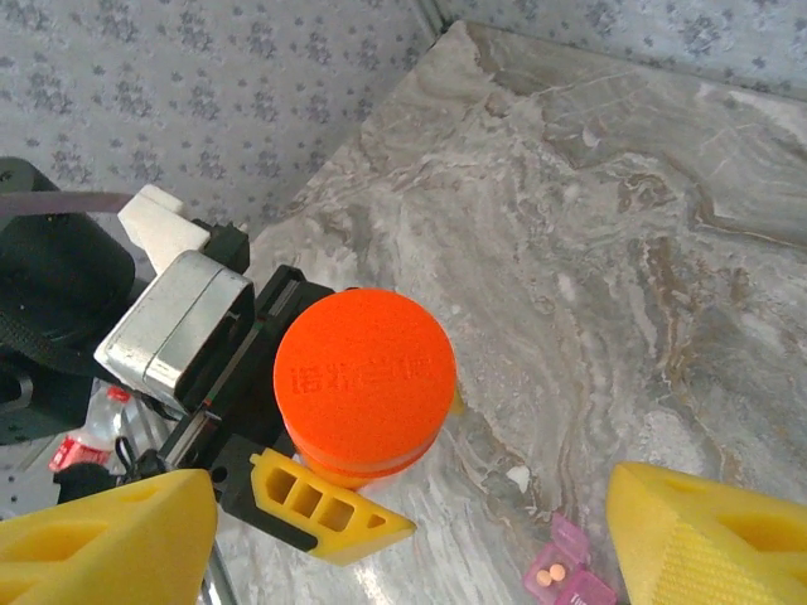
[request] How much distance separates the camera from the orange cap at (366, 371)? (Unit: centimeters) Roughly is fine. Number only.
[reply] 13
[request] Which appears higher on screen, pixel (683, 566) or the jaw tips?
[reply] the jaw tips
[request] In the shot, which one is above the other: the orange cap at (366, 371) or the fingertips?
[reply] the orange cap at (366, 371)
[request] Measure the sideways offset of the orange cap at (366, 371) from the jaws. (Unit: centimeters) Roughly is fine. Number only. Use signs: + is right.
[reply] -1
